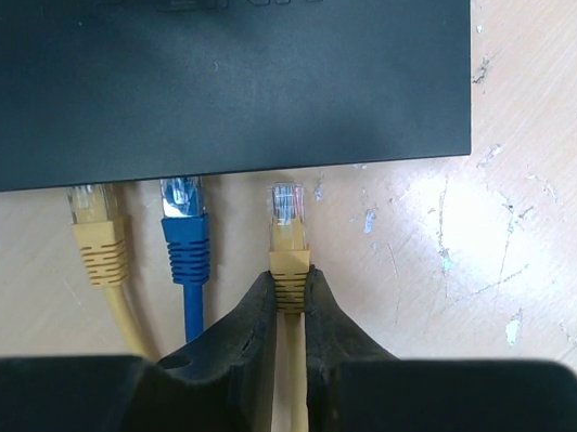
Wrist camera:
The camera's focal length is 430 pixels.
Which is the far one, the point at 343,46 or the point at 413,236?
[1] the point at 343,46 [2] the point at 413,236
Answer: 2
Which is the far one, the point at 418,345 or the point at 85,245?
[1] the point at 418,345 [2] the point at 85,245
Answer: 1
I want to know how far the point at 384,267 is from the camera.
[1] 2 in [2] 4 in [3] 6 in [4] 3 in
Answer: 3
Depth estimate for the point at 490,139, please.
[1] 6 in [2] 3 in
Answer: 1
The point at 541,194 is how far from the camera?
[1] 4 in [2] 3 in [3] 6 in
Answer: 3
